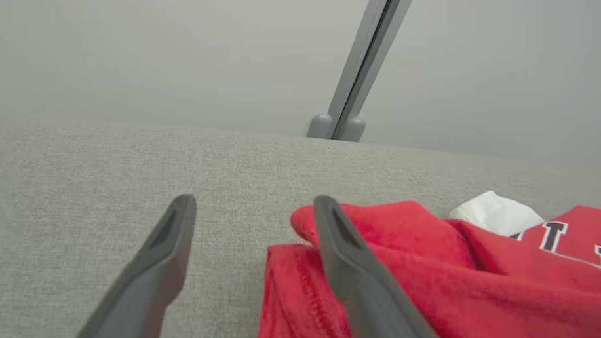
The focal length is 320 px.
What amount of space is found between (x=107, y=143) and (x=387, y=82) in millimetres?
496

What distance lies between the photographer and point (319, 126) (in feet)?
2.090

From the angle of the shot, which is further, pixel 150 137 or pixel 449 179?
pixel 449 179

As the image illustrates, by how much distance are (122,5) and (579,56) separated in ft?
2.596

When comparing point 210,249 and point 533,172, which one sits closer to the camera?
point 210,249

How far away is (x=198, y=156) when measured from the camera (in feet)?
0.877

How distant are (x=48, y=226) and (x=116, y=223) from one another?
39 millimetres

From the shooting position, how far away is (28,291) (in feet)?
0.472

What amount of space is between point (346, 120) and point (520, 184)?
35.3 centimetres

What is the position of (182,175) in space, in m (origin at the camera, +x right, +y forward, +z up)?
(-0.092, 0.241, -0.005)

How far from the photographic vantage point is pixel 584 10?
57.3 cm

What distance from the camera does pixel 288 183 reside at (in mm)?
261

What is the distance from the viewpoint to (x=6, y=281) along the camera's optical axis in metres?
0.144

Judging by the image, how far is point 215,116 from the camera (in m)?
0.588

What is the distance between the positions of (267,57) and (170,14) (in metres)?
0.163

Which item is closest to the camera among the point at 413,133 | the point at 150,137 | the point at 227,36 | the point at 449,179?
the point at 150,137

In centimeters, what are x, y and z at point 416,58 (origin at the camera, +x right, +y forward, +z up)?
(19.9, 58.7, 19.2)

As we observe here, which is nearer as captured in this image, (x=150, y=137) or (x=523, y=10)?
(x=150, y=137)

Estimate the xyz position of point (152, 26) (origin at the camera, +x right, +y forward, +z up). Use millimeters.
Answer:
(-227, 475, 220)

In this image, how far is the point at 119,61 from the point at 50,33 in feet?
0.346

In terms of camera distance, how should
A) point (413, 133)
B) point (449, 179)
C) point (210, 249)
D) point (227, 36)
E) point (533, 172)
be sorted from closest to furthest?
point (210, 249) < point (449, 179) < point (533, 172) < point (227, 36) < point (413, 133)

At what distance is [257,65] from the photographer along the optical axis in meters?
0.541

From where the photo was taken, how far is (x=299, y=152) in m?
0.309
